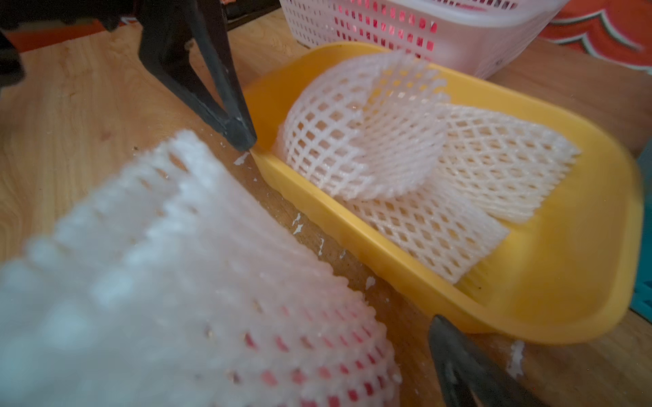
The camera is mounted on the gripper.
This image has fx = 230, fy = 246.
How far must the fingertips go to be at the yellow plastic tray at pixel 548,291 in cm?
13.3 centimeters
